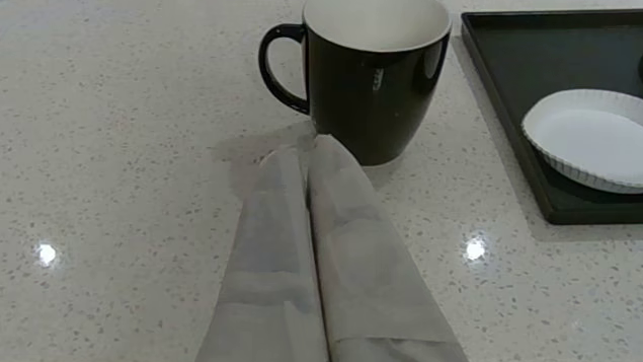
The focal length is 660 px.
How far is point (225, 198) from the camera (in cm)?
43.8
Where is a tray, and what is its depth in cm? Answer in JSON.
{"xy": [547, 52], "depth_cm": 55.5}
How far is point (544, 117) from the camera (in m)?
0.478
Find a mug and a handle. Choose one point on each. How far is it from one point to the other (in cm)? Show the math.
Mug: at (371, 31), depth: about 45.3 cm
Handle: at (290, 29), depth: about 42.5 cm
Difference in the image plane: about 5.7 cm
Depth difference = 45.3 - 42.5 = 2.8 cm
Total distance = sqrt(difference in the image plane^2 + depth difference^2) = sqrt(5.7^2 + 2.8^2) = 6.4 cm
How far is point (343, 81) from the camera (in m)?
0.400
